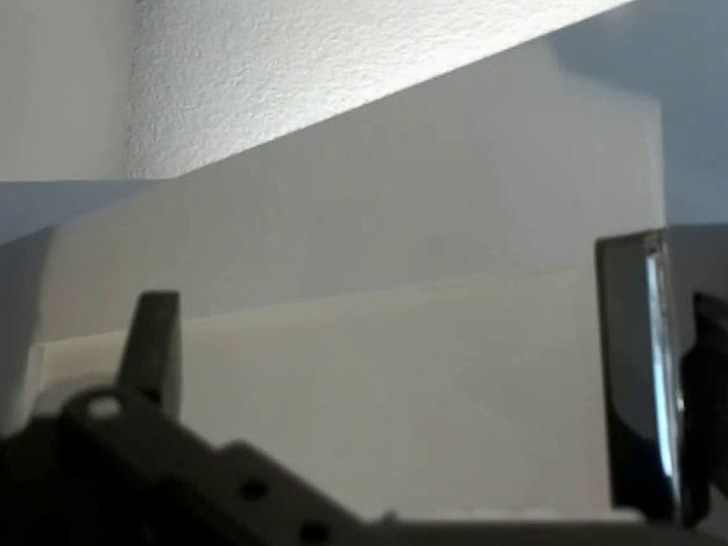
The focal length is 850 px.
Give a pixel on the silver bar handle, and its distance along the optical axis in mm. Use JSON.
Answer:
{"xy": [643, 366], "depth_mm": 144}

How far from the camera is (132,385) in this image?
122mm

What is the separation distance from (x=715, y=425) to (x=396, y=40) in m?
0.68

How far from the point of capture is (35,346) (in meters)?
0.39

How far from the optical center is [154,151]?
0.78 meters

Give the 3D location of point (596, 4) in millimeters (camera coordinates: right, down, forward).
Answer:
(204, -239, 781)

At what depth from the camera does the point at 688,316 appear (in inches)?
5.92

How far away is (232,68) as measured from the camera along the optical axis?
788 mm

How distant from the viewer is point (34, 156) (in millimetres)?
552

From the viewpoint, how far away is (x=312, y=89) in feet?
2.56

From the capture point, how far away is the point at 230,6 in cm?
79.9

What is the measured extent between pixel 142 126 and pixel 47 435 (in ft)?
2.32

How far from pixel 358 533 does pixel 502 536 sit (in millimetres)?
19

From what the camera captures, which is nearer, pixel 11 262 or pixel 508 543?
pixel 508 543

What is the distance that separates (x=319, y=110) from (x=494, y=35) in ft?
0.56

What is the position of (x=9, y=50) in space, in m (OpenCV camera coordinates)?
(-0.224, -0.141, 0.513)

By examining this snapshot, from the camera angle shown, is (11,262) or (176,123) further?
(176,123)

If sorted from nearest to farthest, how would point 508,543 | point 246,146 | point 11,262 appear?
point 508,543
point 11,262
point 246,146
